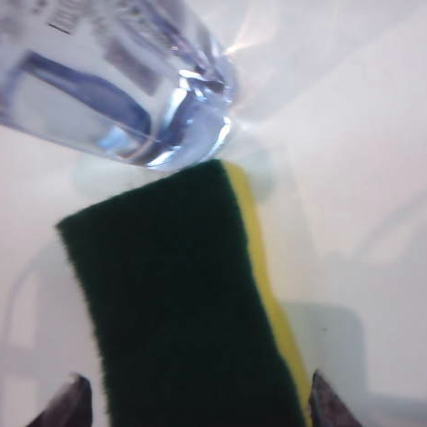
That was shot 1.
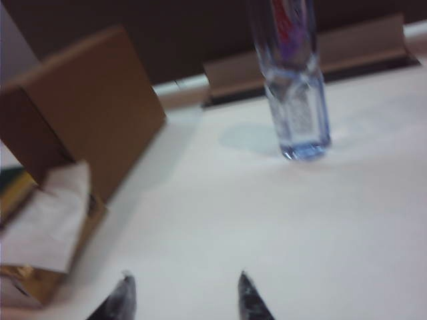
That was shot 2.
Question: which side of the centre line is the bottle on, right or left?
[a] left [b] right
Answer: [b]

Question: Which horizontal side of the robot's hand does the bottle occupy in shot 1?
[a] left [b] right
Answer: [a]

